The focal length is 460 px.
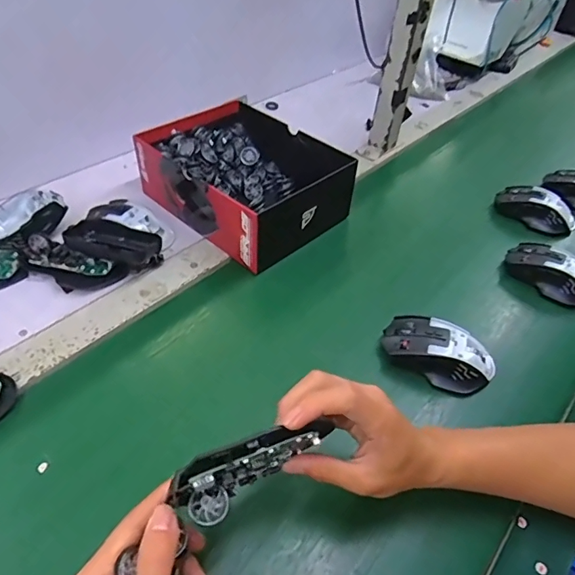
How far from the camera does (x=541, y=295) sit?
0.567 meters

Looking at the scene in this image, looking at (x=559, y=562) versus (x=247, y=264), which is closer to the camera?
(x=559, y=562)

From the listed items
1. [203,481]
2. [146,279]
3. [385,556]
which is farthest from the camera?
[146,279]

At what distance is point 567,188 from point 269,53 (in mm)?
644

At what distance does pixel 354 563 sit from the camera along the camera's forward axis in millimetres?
346

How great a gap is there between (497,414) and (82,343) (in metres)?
0.471

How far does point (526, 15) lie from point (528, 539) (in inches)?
45.88

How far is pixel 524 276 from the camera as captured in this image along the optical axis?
0.578m

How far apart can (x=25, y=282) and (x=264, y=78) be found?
0.731 m

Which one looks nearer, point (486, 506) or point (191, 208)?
point (486, 506)

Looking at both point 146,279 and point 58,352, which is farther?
point 146,279

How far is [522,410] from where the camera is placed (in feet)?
1.708

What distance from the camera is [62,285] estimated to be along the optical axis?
0.520m

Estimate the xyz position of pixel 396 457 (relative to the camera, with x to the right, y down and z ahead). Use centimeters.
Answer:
(7.8, 12.2, 32.2)

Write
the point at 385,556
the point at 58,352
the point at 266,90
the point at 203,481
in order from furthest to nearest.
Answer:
1. the point at 266,90
2. the point at 58,352
3. the point at 385,556
4. the point at 203,481

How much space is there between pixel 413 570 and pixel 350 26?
2.980 feet

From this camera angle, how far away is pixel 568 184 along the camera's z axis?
2.334 ft

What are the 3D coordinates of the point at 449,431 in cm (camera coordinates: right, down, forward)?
(13.3, 11.8, 36.6)

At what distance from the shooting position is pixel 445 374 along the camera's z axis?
17.92 inches

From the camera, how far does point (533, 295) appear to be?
0.570m

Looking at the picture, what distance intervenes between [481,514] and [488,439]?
0.071 m

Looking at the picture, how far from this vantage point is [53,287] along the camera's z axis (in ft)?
1.717

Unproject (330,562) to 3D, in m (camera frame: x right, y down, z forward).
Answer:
(0.033, 0.212, 0.342)
